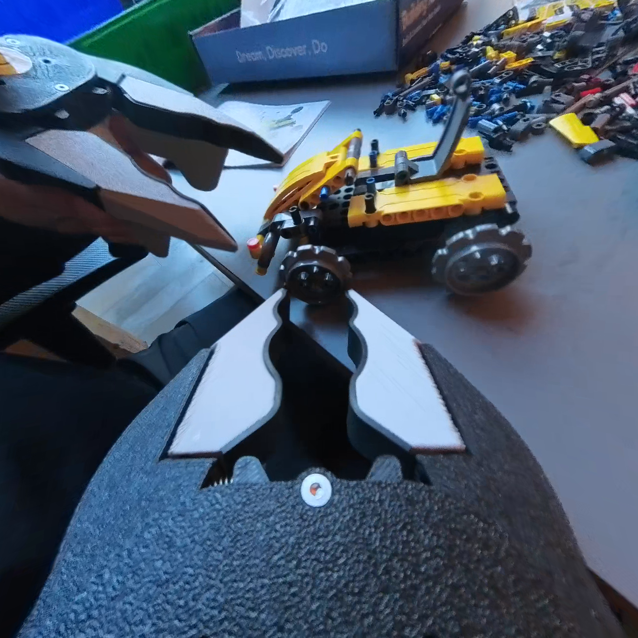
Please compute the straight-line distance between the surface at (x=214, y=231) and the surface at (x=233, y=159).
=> roughly 20.4 centimetres
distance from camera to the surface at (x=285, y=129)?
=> roughly 30.0 centimetres
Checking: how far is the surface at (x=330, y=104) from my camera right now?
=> roughly 30.7 centimetres
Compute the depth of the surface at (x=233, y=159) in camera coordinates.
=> roughly 29.3 centimetres
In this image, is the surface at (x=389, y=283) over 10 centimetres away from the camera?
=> yes
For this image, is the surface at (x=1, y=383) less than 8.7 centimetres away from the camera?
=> no
